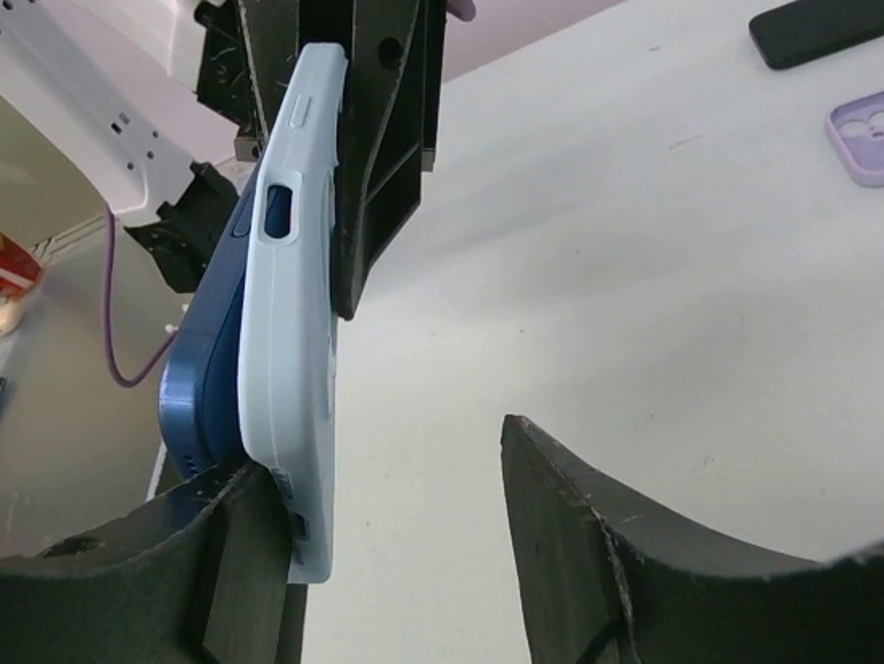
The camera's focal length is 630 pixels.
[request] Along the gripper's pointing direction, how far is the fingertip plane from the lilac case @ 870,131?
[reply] 288mm in the pointing direction.
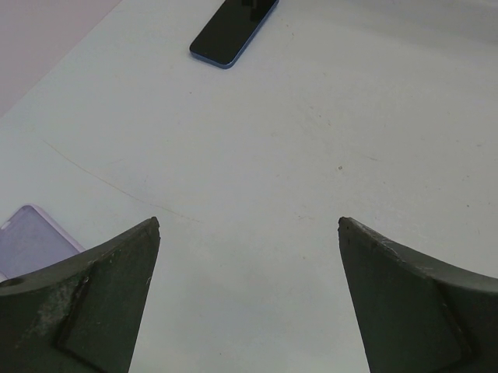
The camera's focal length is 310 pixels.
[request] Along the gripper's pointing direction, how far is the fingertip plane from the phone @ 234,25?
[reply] 379mm in the pointing direction.
